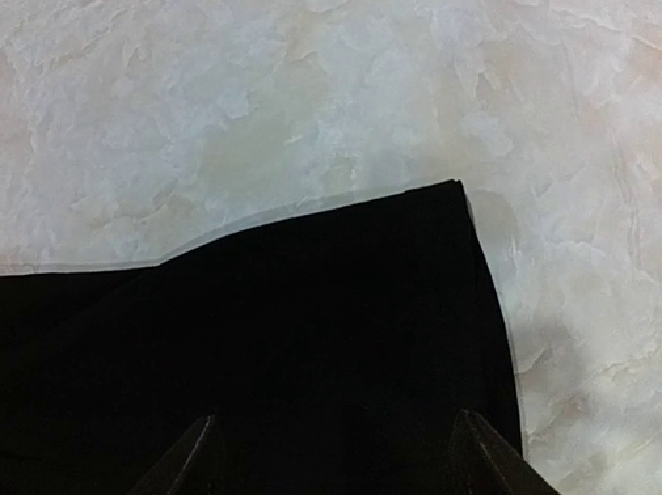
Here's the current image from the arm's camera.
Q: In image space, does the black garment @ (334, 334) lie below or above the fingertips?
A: Above.
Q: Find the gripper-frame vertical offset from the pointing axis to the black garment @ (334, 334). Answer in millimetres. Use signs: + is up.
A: -40
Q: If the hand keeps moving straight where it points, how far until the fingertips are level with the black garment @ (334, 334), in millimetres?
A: 85
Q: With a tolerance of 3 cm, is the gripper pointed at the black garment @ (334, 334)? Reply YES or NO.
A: NO.
